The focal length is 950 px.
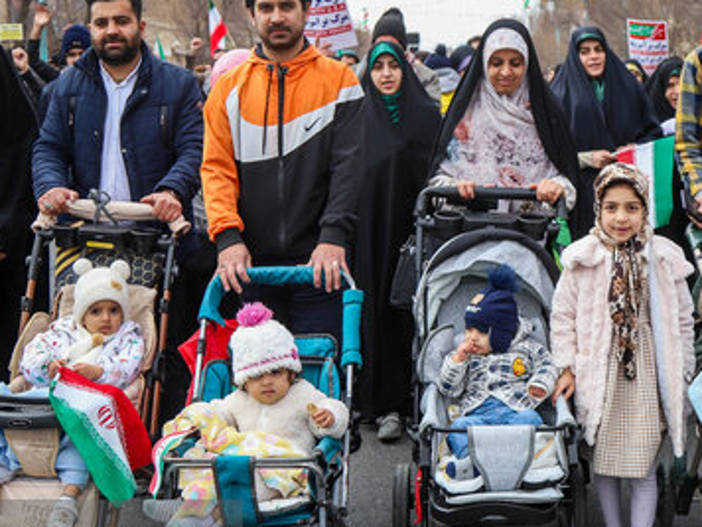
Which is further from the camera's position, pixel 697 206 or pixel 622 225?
pixel 697 206

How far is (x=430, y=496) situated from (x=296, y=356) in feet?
2.49

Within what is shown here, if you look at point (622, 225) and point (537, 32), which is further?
point (537, 32)

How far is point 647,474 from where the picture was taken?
3838mm

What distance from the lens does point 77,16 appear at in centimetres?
2754

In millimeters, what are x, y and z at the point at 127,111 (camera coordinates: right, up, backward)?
(-1161, 787, -5099)

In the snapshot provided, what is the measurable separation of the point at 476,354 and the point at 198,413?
119cm

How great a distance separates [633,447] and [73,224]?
2813 millimetres

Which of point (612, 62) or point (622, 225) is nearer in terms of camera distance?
point (622, 225)

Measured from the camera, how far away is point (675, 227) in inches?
265

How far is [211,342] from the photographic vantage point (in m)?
4.12

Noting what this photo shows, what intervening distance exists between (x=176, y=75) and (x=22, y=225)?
4.06ft

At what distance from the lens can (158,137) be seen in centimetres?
515

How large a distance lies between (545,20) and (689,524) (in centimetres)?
6539

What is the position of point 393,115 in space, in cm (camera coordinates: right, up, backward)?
(28, 96, -624)

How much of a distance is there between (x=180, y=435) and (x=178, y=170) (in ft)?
6.12

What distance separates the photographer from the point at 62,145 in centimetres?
516

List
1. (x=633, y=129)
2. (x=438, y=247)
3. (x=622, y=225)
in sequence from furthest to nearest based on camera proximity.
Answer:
(x=633, y=129)
(x=438, y=247)
(x=622, y=225)

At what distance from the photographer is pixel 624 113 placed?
6.79 meters

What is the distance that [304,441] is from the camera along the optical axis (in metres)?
3.70

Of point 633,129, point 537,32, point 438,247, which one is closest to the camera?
point 438,247

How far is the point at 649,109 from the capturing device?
6.85 meters

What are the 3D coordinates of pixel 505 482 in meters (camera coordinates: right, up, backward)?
(0.57, -0.81, -3.43)
